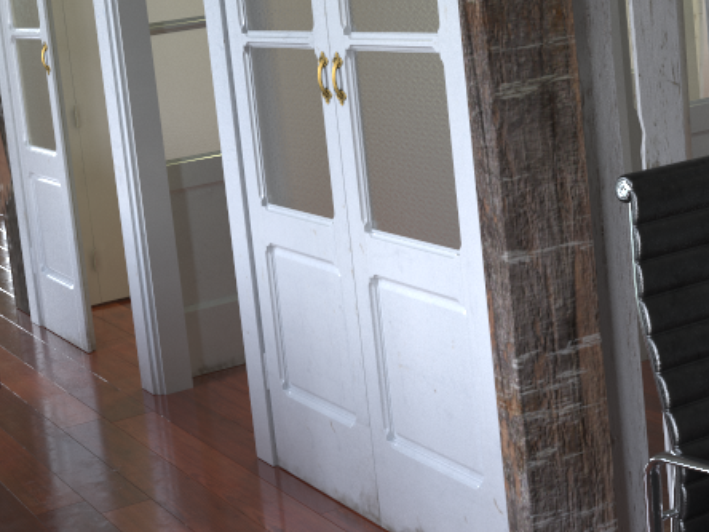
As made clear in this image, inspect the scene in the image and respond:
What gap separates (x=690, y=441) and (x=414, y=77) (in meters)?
1.15

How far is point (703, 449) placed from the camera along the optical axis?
2.07 meters

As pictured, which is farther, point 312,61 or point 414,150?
point 312,61

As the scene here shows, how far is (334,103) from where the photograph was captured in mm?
3238

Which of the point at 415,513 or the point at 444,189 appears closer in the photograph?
the point at 444,189

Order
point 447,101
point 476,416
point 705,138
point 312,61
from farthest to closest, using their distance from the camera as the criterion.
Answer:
point 705,138
point 312,61
point 476,416
point 447,101

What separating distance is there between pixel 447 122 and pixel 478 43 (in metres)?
0.64

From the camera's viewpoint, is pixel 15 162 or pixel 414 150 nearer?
pixel 414 150

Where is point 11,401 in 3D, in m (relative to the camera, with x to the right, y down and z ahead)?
(-1.13, 0.45, 4.65)

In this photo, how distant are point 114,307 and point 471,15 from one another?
3703mm

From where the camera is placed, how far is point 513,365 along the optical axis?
7.81 feet

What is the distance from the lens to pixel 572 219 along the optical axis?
239 cm

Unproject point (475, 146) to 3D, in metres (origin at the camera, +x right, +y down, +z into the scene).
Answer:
(0.20, -0.20, 2.34)

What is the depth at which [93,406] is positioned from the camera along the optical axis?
14.9 feet

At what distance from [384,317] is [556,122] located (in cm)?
103

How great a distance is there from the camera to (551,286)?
7.83ft

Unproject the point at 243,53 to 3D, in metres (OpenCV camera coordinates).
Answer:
(-0.28, -0.54, 3.58)

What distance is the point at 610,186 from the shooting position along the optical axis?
2474 millimetres

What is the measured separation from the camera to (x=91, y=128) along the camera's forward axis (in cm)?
562

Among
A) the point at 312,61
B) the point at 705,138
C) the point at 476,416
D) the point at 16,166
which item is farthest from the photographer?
the point at 16,166

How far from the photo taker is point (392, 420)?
11.0 ft

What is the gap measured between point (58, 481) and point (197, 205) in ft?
3.68

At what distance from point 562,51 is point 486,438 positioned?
0.97 metres
